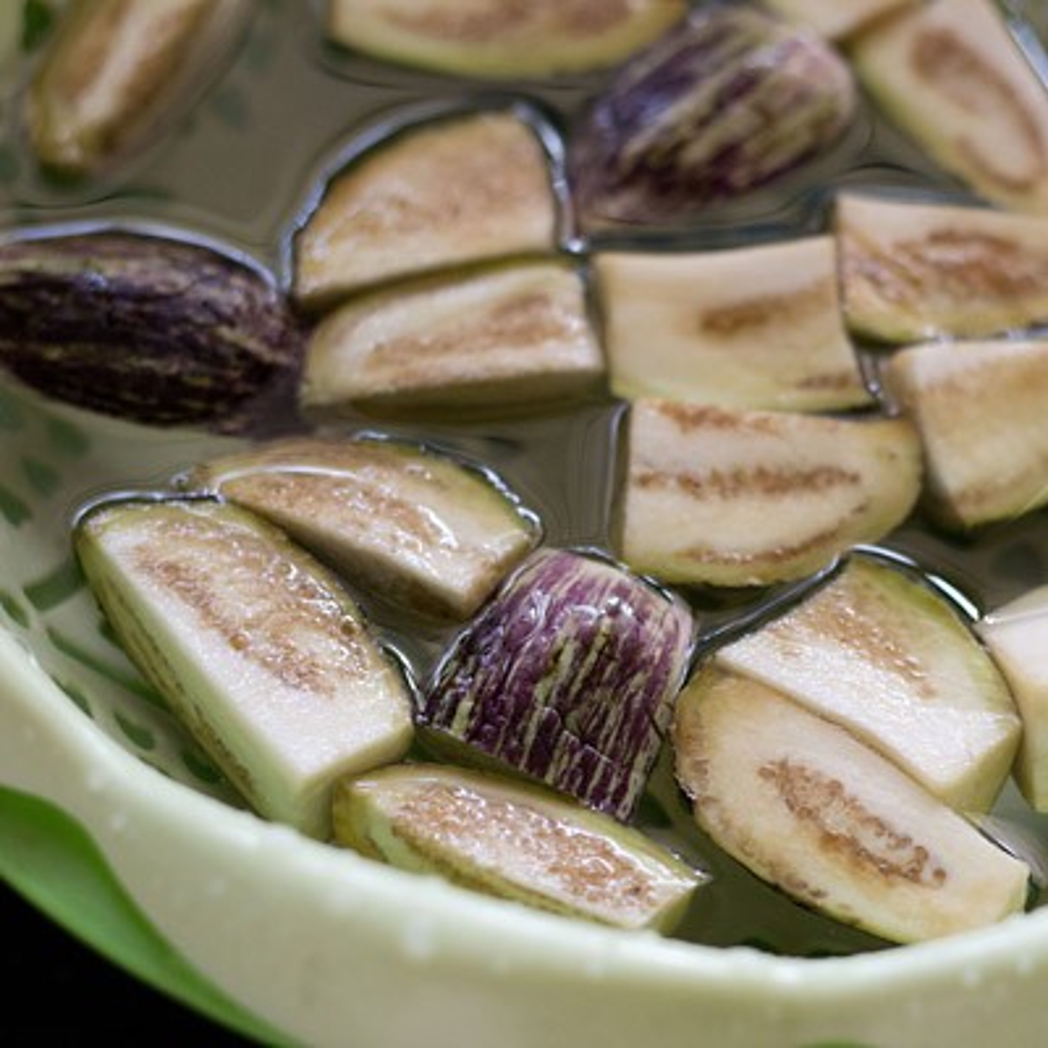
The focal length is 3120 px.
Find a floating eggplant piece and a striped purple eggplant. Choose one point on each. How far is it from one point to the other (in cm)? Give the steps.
Floating eggplant piece: pixel (512, 844), depth ≈ 42.3 cm
Striped purple eggplant: pixel (564, 679), depth ≈ 43.6 cm
Gap in the image plane ≈ 2.3 cm
Depth gap = 43.6 - 42.3 = 1.3 cm
Straight-line distance = √(gap in the image plane² + depth gap²) = √(2.3² + 1.3²) = 2.6 cm
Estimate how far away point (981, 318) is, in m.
0.496
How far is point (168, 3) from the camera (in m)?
0.504
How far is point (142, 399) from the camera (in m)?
0.464
